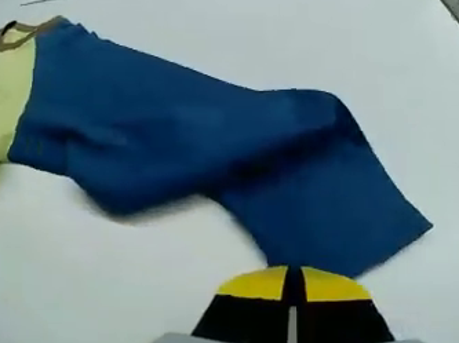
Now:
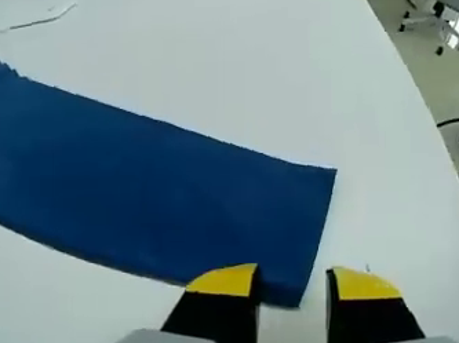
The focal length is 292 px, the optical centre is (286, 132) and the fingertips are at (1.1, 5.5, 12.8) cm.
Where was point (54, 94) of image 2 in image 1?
[137, 56]
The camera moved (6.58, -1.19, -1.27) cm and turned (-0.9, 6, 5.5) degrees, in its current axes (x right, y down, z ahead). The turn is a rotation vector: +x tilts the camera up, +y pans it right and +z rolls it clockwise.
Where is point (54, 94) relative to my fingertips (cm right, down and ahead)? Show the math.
In image 1: (137, 56)
Lens distortion: too large to triangulate
Estimated depth ≈ 21.2 cm
Right of the camera ≈ -22.3 cm
Down from the camera ≈ -3.7 cm
Offset = (right, down, depth) − fingertips = (-22.3, -3.7, 21.2) − (1.1, 5.5, 12.8) = (-23.4, -9.2, 8.4) cm
Between the fingers? no
